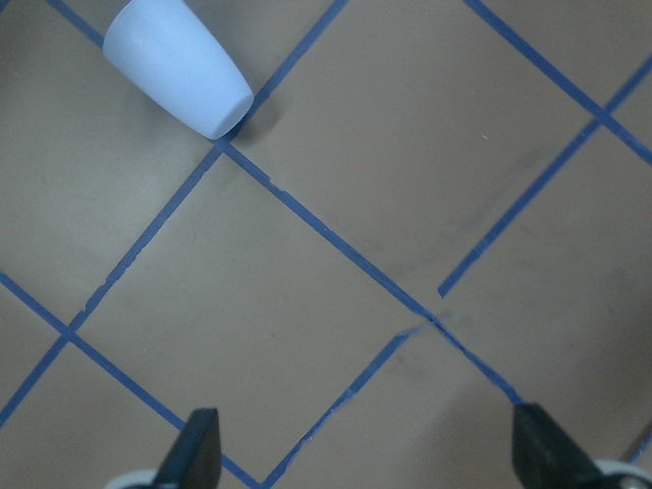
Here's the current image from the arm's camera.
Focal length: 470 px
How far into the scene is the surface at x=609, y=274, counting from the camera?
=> The depth is 43.6 centimeters.
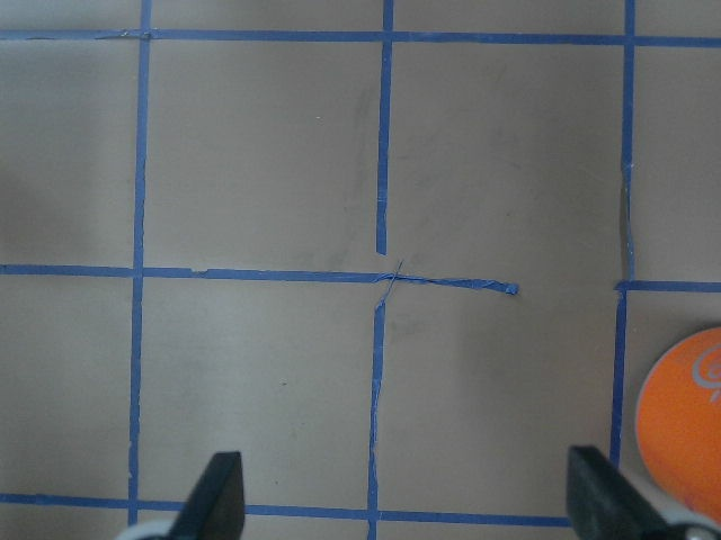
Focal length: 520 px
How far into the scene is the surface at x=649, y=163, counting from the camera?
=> The depth is 51.3 centimeters.
